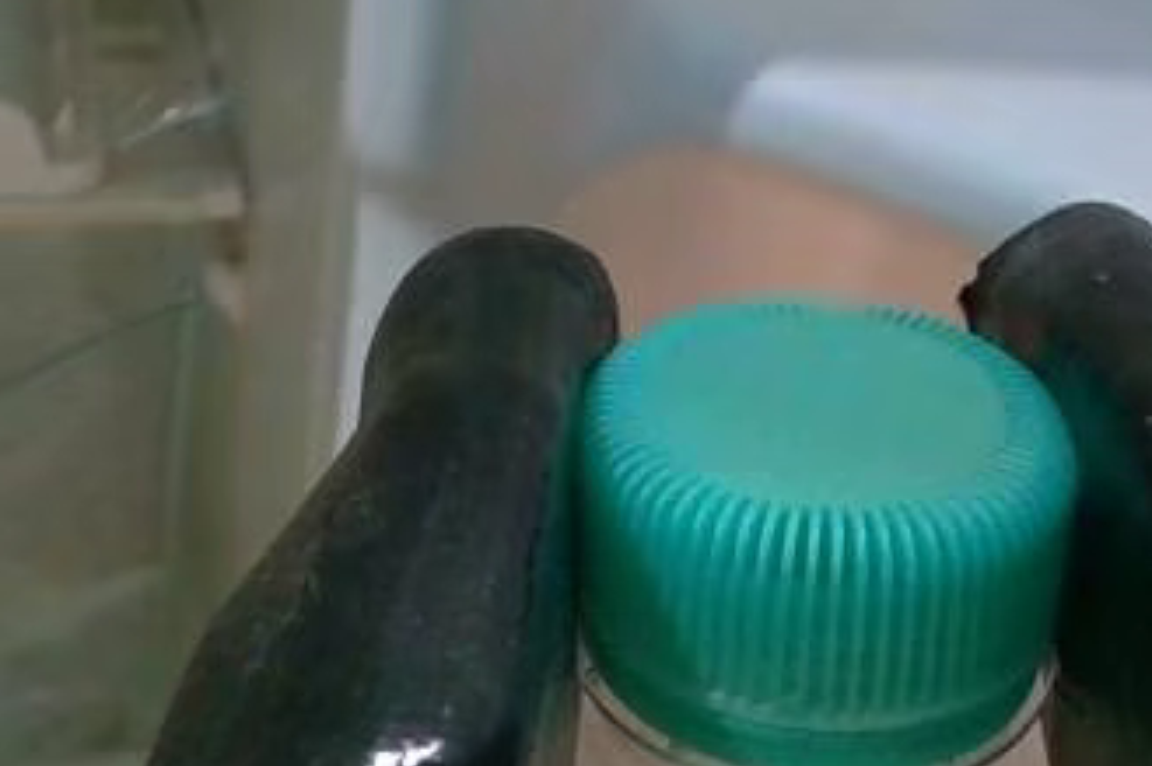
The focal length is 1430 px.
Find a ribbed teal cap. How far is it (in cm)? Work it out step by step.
Location: (824, 491)
Opposite edges: (582, 527), (1061, 554)
Span in the image = sqrt((1061 - 582)^2 + (554 - 527)^2) = 480 px
True span ≈ 2.5 cm
Distance = focal length * true span / span in the image = 1430 * 2.5 / 480 = 7.4 cm
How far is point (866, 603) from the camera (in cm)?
7.1
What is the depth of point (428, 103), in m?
0.20
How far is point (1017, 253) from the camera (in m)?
0.09
